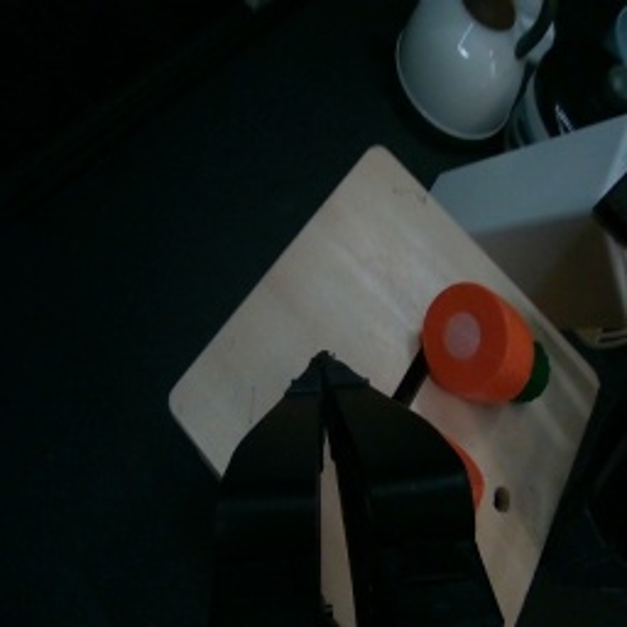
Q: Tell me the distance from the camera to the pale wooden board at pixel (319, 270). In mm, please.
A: 175 mm
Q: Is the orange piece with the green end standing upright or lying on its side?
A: It is lying on its side.
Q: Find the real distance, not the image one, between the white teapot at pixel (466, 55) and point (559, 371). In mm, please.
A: 250 mm
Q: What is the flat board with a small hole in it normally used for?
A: It is normally used as a surface for cutting food.
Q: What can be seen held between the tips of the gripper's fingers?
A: Nothing that can be seen
